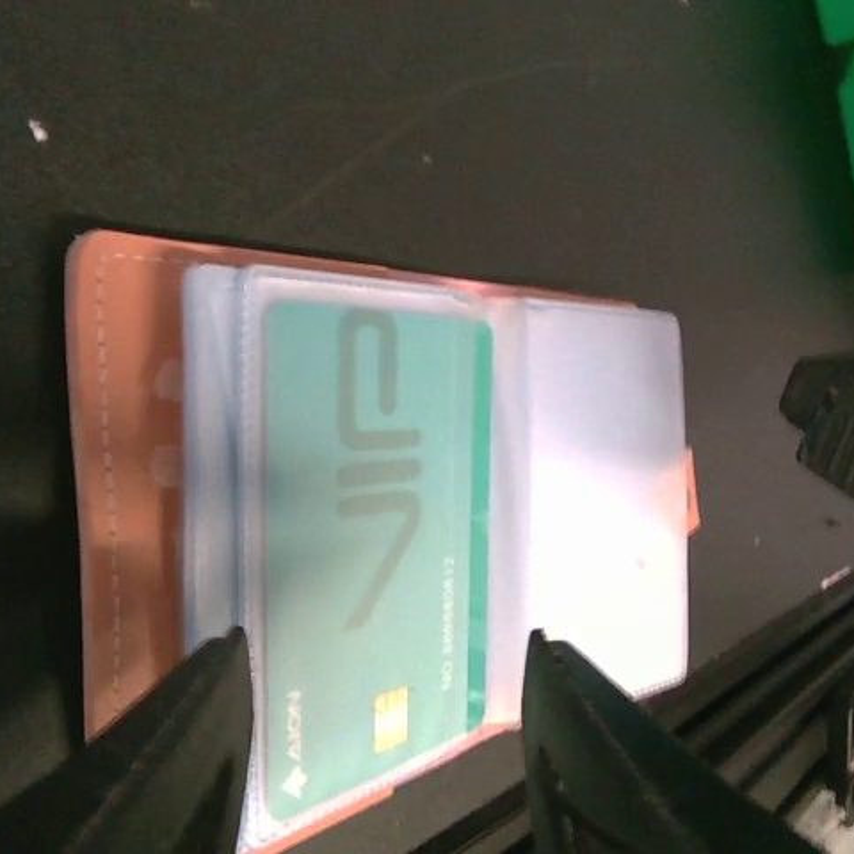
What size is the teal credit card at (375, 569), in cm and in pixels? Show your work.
Actual size ≈ 8.4 cm
Edge pixels: (374, 778), (377, 312)
Size in the image = √((377 - 374)² + (778 - 312)²) = 466 px
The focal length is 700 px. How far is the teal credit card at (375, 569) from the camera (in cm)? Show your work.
Distance = focal length × actual size / size in the image = 700 × 8.4 / 466 = 12.6 cm
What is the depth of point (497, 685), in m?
0.151
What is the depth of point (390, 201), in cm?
13.8
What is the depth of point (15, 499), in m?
0.094
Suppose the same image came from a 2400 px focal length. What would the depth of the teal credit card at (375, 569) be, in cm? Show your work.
Distance = focal length × actual size / size in the image = 2400 × 8.4 / 466 = 43.3 cm
